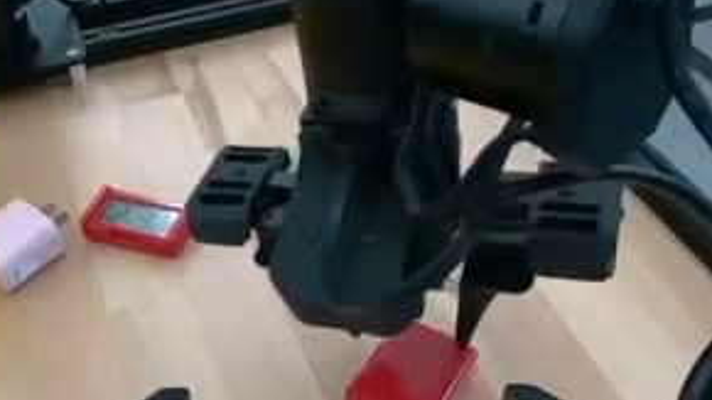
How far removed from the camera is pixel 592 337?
44.0cm

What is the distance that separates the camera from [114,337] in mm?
425

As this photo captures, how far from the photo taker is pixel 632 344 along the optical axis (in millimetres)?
437

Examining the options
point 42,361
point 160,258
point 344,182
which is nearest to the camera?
point 344,182

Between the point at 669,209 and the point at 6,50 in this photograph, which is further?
the point at 6,50

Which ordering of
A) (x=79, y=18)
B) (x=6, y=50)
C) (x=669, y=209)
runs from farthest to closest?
(x=79, y=18), (x=6, y=50), (x=669, y=209)

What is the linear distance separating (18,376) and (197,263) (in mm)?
121

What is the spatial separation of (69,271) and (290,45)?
27.0cm

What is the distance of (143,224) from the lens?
47.3 centimetres

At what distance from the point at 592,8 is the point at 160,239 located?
315 mm

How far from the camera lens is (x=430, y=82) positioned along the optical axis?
0.262m

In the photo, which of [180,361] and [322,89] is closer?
[322,89]

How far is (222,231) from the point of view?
1.131 ft

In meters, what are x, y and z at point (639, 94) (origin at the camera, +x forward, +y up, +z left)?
(0.247, 0.030, -0.082)

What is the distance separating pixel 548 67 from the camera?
0.223 meters

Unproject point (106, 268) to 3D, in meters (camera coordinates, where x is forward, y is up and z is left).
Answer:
(0.462, -0.041, 0.149)

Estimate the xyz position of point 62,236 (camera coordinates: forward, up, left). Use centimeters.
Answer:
(45.8, -2.1, 17.4)

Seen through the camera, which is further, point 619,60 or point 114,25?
point 114,25

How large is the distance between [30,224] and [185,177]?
110mm

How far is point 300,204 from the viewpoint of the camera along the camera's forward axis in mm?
291

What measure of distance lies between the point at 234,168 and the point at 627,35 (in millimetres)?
186

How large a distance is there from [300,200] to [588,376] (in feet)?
0.694

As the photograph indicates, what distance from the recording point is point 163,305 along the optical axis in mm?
443
